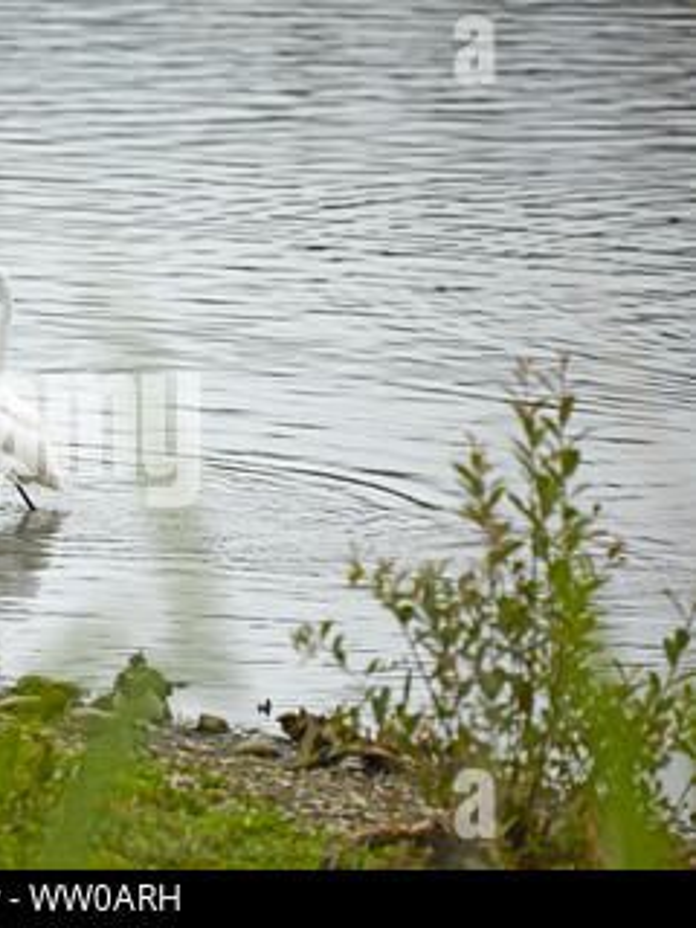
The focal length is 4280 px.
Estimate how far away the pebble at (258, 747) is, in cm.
1563.3
